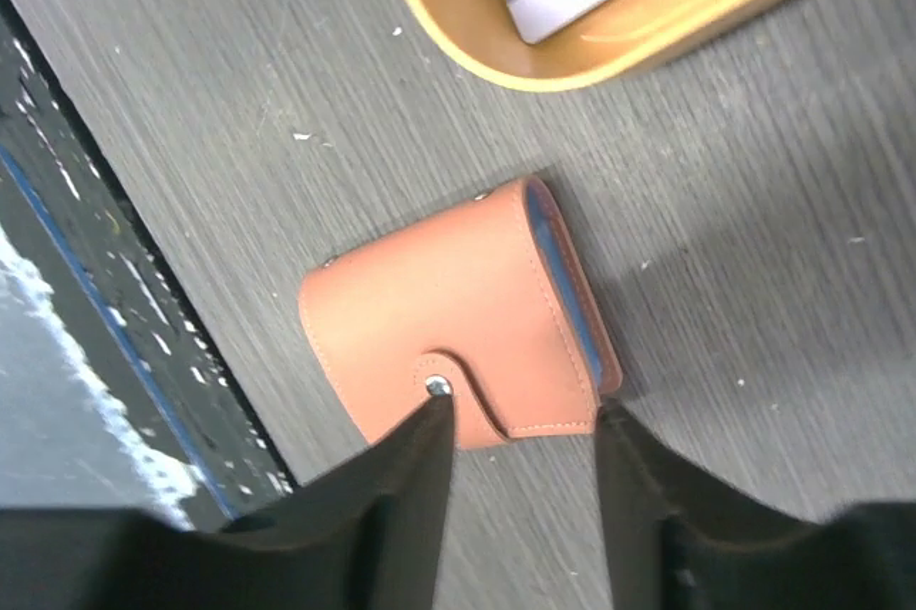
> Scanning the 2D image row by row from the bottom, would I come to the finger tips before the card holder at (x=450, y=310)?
Yes.
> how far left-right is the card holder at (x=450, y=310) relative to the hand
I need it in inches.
0.9 inches to the left.
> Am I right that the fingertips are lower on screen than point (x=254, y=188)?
Yes.
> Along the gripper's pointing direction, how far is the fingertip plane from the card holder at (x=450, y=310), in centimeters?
About 4.8 centimeters.
